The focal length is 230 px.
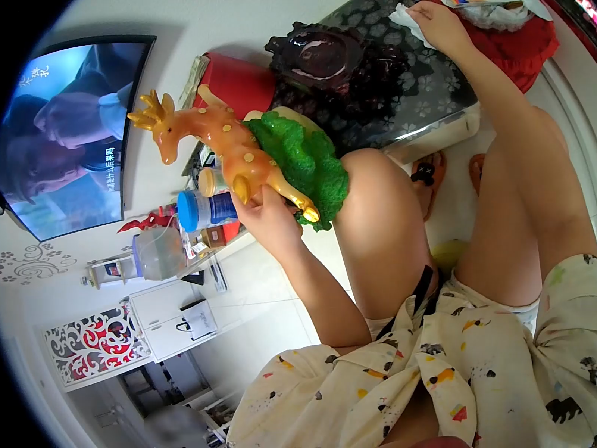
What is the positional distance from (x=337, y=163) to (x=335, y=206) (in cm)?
6.2

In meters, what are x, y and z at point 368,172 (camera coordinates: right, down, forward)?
(0.098, -0.074, 0.311)

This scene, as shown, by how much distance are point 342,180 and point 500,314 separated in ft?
0.920

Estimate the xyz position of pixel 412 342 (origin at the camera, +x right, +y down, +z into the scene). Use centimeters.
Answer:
(16.1, 17.3, 27.0)

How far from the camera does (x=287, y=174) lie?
0.951ft

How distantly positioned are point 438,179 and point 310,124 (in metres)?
0.453

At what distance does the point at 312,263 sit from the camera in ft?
0.998

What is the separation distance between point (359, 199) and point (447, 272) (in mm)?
305

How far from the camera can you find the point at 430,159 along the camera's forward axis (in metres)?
0.628

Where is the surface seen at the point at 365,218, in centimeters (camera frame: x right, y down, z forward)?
(9.5, -0.9, 31.8)

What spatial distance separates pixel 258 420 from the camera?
196 millimetres

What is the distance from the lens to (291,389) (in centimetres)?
22.5

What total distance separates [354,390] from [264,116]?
34.9 cm

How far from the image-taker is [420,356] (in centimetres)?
19.7

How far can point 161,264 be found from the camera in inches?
46.54

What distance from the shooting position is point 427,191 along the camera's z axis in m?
0.623

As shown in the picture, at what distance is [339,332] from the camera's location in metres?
0.343
